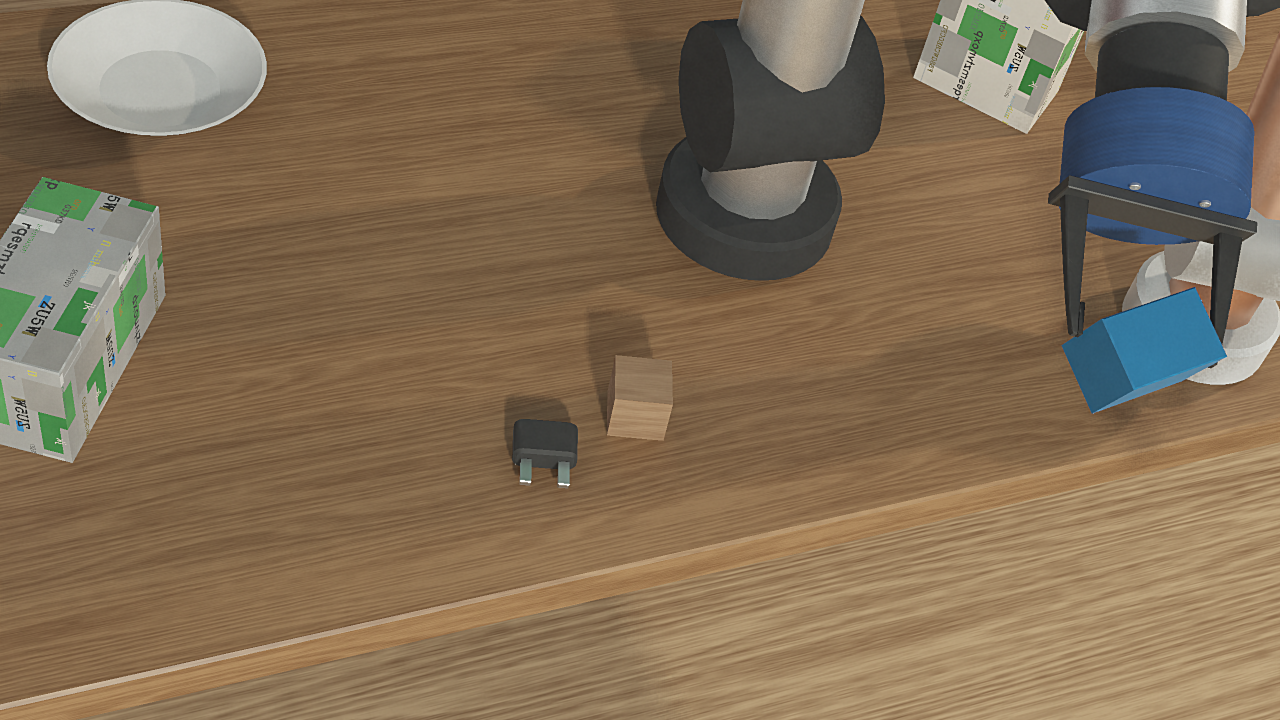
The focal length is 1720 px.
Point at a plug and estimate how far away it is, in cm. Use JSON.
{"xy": [545, 448], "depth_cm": 99.2}
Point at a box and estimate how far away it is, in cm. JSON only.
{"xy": [72, 310], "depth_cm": 92.7}
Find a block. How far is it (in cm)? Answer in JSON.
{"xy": [1143, 349], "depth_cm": 73.4}
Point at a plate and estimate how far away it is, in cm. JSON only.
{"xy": [157, 67], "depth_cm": 117.3}
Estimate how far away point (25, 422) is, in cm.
93.5
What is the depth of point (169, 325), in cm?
103.0
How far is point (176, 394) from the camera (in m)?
0.997
